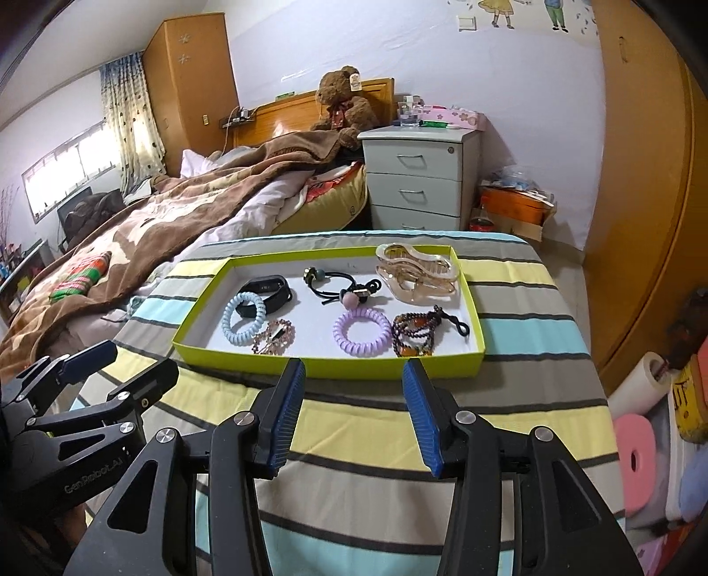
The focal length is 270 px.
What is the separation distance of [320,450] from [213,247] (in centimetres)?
41.9

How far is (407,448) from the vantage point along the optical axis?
16.3 cm

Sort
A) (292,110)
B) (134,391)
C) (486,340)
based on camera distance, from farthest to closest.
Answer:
(292,110), (486,340), (134,391)

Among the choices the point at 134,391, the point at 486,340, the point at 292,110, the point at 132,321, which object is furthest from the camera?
the point at 292,110

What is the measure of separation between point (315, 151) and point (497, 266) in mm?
992

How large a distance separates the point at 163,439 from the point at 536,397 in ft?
0.769

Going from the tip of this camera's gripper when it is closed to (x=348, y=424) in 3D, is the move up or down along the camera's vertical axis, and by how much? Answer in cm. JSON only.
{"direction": "down", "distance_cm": 5.6}

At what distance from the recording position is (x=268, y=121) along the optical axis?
159.7 cm

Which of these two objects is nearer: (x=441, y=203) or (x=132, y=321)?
(x=132, y=321)

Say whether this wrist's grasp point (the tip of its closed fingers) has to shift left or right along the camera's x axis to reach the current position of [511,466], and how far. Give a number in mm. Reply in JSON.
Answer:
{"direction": "right", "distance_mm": 48}

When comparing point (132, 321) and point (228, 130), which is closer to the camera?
point (132, 321)

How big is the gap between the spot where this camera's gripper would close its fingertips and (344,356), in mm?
103

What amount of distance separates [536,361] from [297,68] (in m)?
1.999

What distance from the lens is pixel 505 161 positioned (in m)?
1.033

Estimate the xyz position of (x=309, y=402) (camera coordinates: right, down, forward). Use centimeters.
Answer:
(-3.4, 8.2, 20.2)

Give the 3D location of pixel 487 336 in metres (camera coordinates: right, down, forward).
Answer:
(0.124, 0.035, 0.227)

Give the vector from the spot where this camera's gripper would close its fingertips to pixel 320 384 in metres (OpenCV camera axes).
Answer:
(-0.027, 0.034, 0.083)

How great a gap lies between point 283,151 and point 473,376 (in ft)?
3.819

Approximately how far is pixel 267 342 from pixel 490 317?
21.8 centimetres

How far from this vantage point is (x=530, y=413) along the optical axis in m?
0.161

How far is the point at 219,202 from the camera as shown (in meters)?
0.891

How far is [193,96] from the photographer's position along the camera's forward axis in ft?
4.655

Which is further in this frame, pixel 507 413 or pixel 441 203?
pixel 441 203

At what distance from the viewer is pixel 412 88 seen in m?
1.059

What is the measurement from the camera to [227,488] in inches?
1.90

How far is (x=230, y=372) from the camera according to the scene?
230 mm

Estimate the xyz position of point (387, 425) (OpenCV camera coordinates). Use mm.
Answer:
(25, 91, 179)
